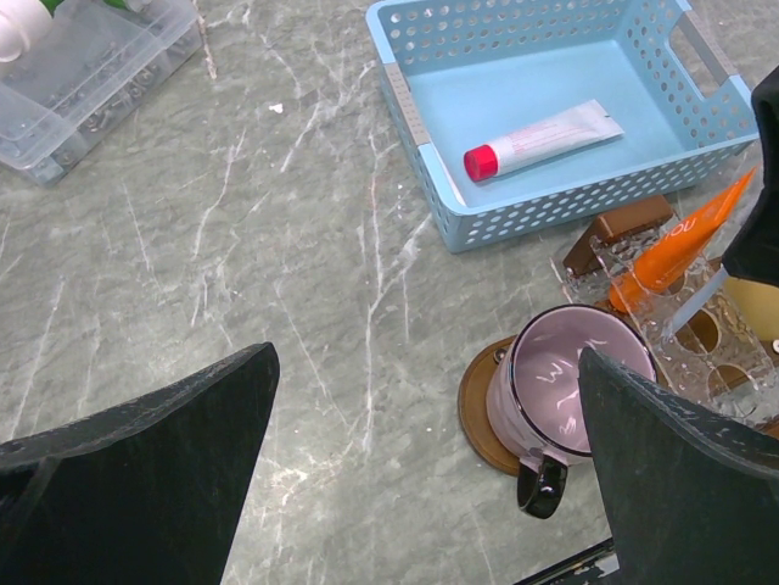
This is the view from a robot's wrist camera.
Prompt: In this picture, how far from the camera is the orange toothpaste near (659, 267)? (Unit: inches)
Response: Its depth is about 13.5 in.

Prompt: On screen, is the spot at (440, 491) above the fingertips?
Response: No.

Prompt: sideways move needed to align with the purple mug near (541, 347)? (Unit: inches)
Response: Approximately 2.6 in to the right.

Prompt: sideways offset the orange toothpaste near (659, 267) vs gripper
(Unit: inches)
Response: Close to 5.6 in to the right.

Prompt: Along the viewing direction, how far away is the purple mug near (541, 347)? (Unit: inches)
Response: Depth: 13.7 in.

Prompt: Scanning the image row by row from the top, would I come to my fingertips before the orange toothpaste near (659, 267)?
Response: No.

